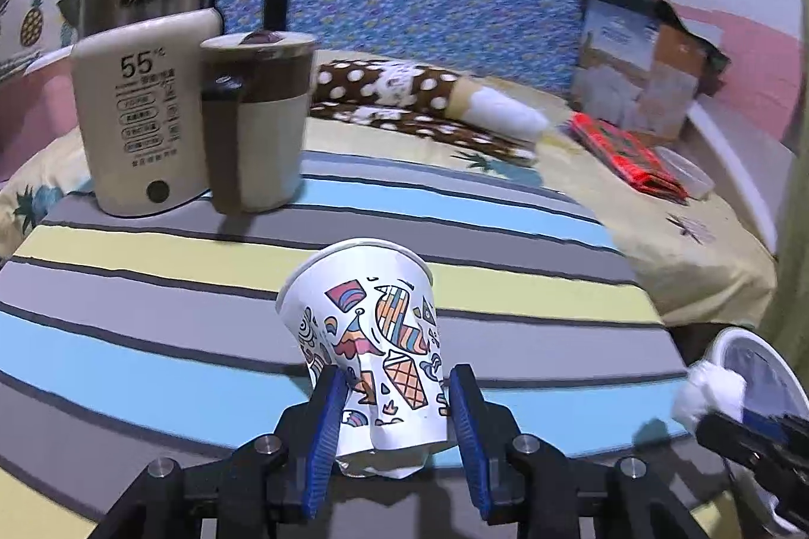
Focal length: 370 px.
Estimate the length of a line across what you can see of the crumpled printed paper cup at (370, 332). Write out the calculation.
Actual size: about 8.9 cm
Edges: (334, 243), (424, 465)
Apparent size = sqrt((424 - 334)^2 + (465 - 243)^2) = 240 px
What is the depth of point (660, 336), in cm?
25.0
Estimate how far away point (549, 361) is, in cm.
21.4
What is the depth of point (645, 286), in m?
0.560
